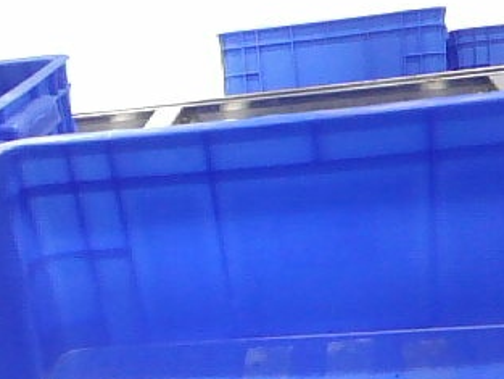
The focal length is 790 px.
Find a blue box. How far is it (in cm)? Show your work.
Location: (406, 42)
Edges: (224, 65), (446, 38)
Size in the image = sqrt((446 - 224)^2 + (65 - 38)^2) = 224 px
Physical size: about 41.7 cm
Distance from the camera = focal length * physical size / size in the image = 790 * 41.7 / 224 = 147.1 cm
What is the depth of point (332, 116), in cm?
48.9
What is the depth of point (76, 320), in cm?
56.7
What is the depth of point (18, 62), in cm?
84.8
